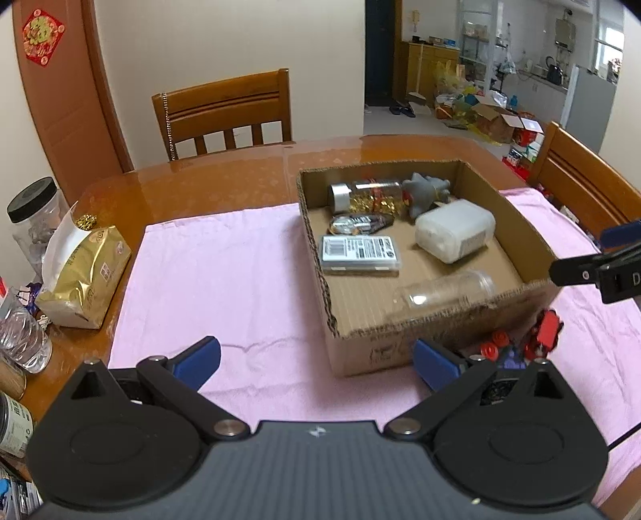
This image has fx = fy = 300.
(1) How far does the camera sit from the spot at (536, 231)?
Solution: 26 centimetres
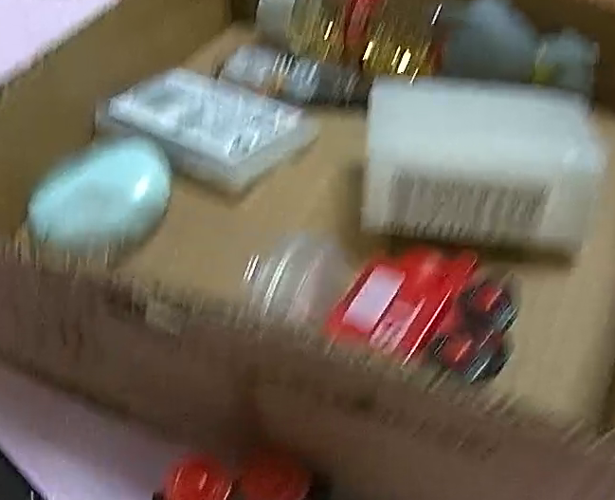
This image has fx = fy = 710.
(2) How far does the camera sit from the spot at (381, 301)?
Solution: 21 centimetres
